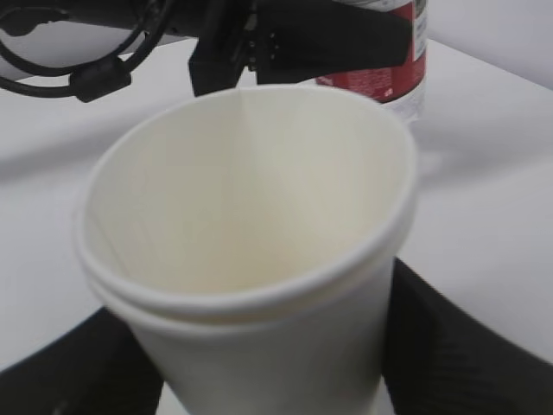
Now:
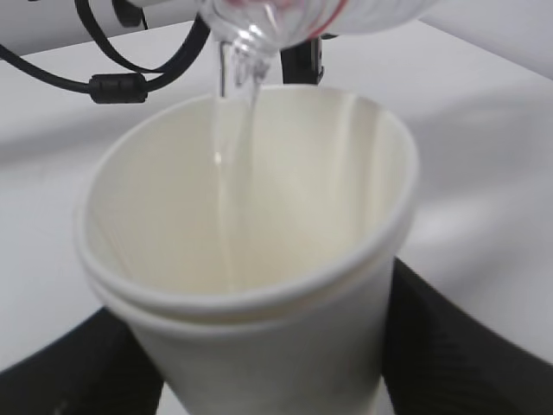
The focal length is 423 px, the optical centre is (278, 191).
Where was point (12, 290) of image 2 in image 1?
[17, 286]
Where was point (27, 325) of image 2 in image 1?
[30, 317]
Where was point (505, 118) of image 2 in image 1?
[483, 116]
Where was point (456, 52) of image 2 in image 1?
[441, 56]
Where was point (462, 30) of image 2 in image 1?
[447, 35]
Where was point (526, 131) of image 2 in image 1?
[502, 128]
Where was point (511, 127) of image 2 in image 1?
[489, 124]
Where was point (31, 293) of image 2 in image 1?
[34, 289]
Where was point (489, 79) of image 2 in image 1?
[470, 80]
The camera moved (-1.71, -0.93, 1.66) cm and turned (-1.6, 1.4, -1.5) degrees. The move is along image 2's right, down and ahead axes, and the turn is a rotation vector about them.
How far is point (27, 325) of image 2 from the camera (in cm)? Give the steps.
Match in image 1: (30, 317)
Lens distortion: small
Corrected for the turn = (30, 317) rotated by (1.6, -1.4, 1.5) degrees = (15, 299)
Shift in y = 299 - 325 = -26 px
Pixels from centre = 299 - 191 = 108 px
Depth = (focal length * move down - pixels from centre * move ahead) / shift = (423 * (-0.93) - 108 * 1.66) / (-26) = (-393.39 - 179.28) / (-26) = -572.67 / (-26) = 22.0 cm
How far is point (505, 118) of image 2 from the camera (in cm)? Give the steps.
Match in image 1: (483, 116)
Lens distortion: small
Corrected for the turn = (483, 116) rotated by (1.6, -1.4, 1.5) degrees = (473, 110)
Shift in x = 473 - 505 = -32 px
Pixels from centre = 473 - 278 = 195 px
Depth = (focal length * move right - pixels from centre * move ahead) / shift = (423 * (-1.71) - 195 * 1.66) / (-32) = (-723.33 - 323.7) / (-32) = -1047.03 / (-32) = 32.7 cm
